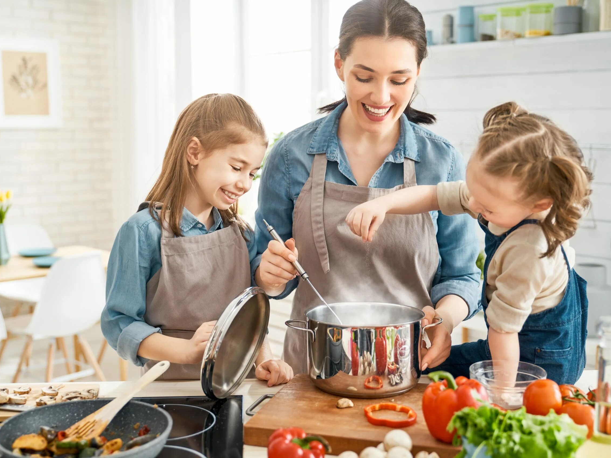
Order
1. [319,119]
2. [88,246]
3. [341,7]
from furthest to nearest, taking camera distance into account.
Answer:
[88,246] → [341,7] → [319,119]

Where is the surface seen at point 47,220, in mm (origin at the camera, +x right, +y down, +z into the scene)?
(-2178, -76, 5440)

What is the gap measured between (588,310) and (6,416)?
2.52m

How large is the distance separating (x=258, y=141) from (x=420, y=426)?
0.80 m

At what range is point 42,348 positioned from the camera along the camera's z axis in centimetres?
498

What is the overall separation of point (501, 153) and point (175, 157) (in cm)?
81

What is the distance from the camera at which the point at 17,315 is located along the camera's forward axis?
5.04m

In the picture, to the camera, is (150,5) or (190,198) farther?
(150,5)

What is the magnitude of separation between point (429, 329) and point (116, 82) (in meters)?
4.89

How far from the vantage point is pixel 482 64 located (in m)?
3.39

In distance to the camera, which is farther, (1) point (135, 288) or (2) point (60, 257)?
(2) point (60, 257)

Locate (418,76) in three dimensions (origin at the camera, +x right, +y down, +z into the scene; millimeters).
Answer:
(283, -382, 1616)

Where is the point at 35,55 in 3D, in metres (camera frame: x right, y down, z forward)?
(-2.18, -1.41, 5.20)

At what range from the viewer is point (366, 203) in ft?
4.70

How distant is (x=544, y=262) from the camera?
1.17m

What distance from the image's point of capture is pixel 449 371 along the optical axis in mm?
1499

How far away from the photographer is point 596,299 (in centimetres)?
283

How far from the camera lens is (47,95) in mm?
5296

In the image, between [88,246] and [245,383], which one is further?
[88,246]

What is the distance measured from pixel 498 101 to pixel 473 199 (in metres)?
2.30

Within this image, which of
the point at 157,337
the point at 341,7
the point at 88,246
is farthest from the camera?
the point at 88,246

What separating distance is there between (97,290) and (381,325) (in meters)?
2.87

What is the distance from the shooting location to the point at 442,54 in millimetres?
3561
